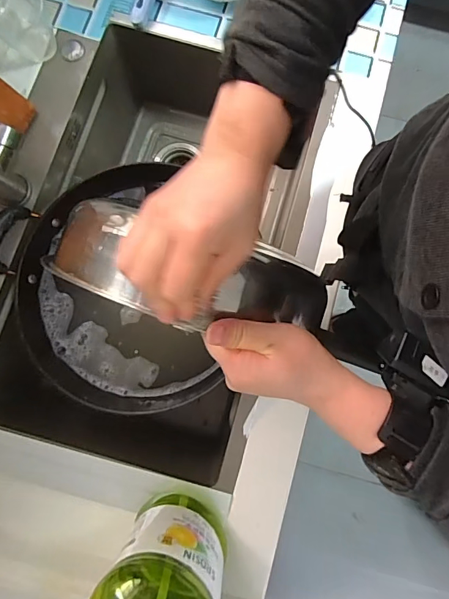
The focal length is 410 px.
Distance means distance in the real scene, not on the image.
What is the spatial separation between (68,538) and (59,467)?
81 mm

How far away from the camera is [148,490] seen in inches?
22.09

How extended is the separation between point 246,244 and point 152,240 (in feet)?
0.197

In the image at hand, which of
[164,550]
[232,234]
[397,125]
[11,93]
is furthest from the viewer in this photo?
[397,125]

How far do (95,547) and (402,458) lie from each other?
0.424m

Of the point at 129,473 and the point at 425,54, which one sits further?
the point at 425,54

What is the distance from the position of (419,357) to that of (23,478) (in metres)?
0.510

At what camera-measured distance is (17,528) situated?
22.32 inches

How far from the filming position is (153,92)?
74.9 centimetres

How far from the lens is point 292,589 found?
2.031ft

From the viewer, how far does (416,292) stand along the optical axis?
23.5cm

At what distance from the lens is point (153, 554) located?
41.9cm

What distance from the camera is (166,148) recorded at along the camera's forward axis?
802 mm

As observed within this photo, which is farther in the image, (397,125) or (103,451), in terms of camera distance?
(397,125)

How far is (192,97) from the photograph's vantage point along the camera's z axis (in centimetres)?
75.2

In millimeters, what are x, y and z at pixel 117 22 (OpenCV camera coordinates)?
(-164, -436, 603)

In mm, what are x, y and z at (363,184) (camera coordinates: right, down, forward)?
(164, -137, 451)

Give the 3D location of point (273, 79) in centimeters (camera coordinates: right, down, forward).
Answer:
(3.1, -13.8, 23.7)

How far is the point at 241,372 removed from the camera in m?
0.295

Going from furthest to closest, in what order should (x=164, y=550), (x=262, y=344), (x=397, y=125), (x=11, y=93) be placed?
(x=397, y=125), (x=11, y=93), (x=164, y=550), (x=262, y=344)

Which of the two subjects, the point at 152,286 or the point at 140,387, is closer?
the point at 152,286

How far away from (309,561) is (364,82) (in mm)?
739

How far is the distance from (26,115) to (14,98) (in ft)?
0.091
